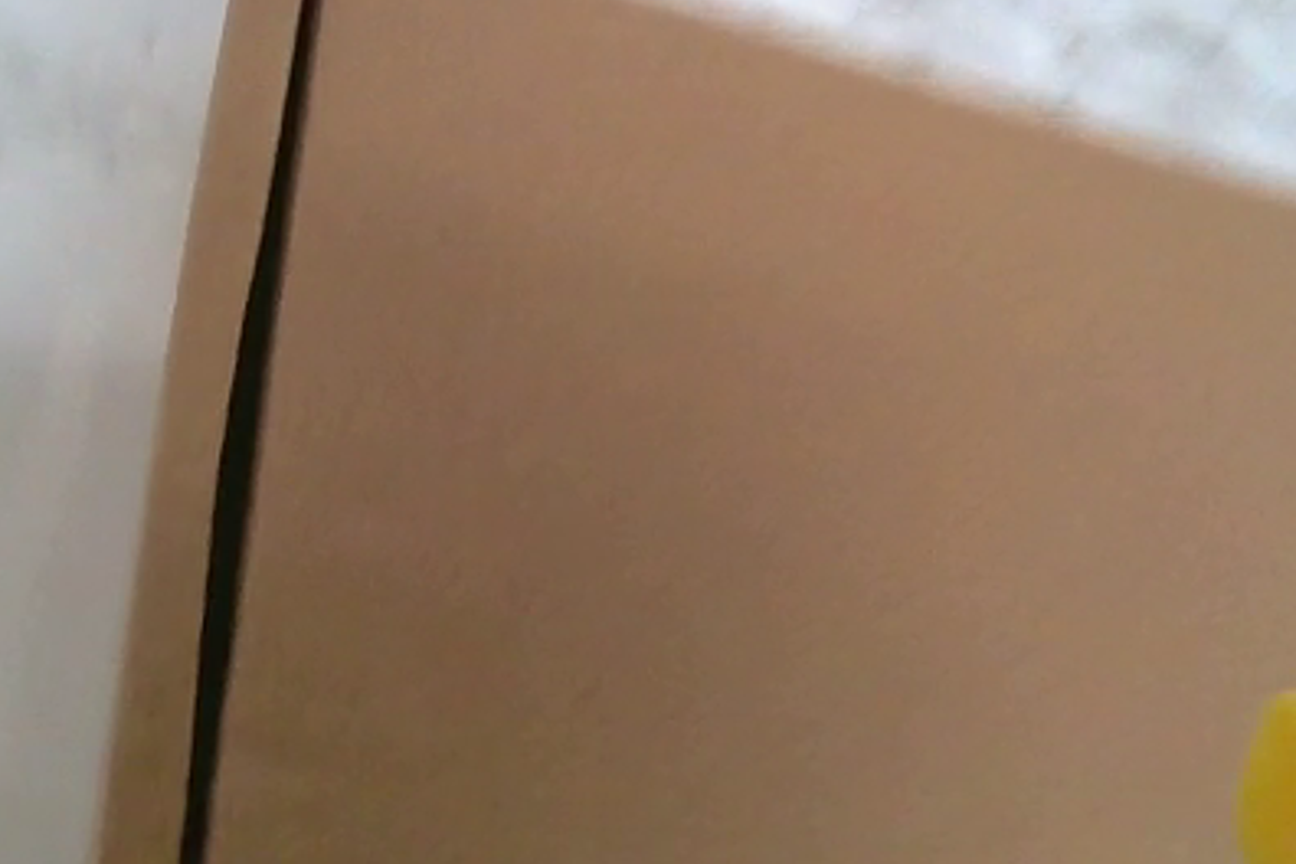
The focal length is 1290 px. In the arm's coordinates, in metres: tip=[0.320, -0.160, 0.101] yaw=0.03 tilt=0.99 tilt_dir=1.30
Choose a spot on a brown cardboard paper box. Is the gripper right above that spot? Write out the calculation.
Brown cardboard paper box: pixel (767, 502)
Going straight down, the gripper lands at: (342, 808)
Offset right in the image ≈ 0.062 m
Offset up in the image ≈ 0.048 m
Image right, in the arm's axes = (cos(yaw), sin(yaw)) = (cos(0.03), sin(0.03)) = (1.000, 0.030)
Image up, in the arm's axes = (-sin(yaw), cos(yaw)) = (-0.030, 1.000)
Move = offset right * image right + offset up * image up = 0.062 * (1.000, 0.030) + 0.048 * (-0.030, 1.000) = (0.061, 0.050) m
New position = tip + move = (0.320, -0.160) + (0.061, 0.050) = (0.381, -0.110) m
Length of the move = sqrt(0.061^2 + 0.050^2) = 0.079 m
Lined up (within 0.02 m)? 0.079 >= 0.02, so no
